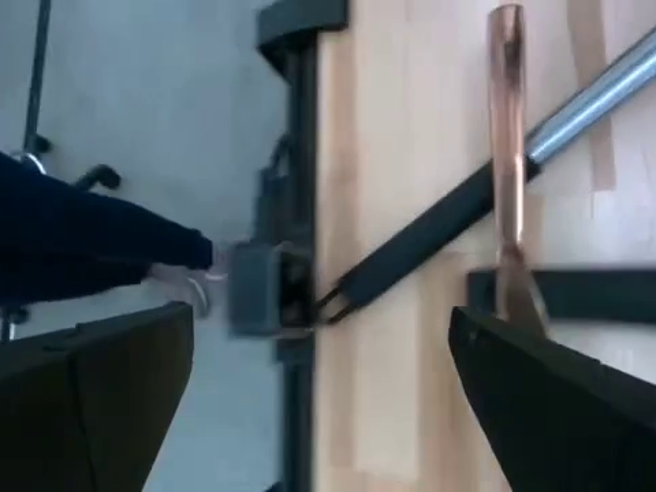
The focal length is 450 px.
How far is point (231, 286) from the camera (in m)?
0.213
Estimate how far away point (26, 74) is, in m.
1.790
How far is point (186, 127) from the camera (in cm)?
139.5
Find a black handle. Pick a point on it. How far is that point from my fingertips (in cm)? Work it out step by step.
Where the fingertips would meet: pixel (327, 322), depth ≈ 10.9 cm
Black handle: pixel (463, 207), depth ≈ 20.8 cm
Forward = object depth − fingertip depth = 20.8 − 10.9 = 9.9 cm
Right of the fingertips ≈ 7.4 cm
Down from the fingertips ≈ -3.7 cm
Distance = √(forward² + right² + down²) = √(9.9² + 7.4² + (-3.7)²) = 12.9 cm
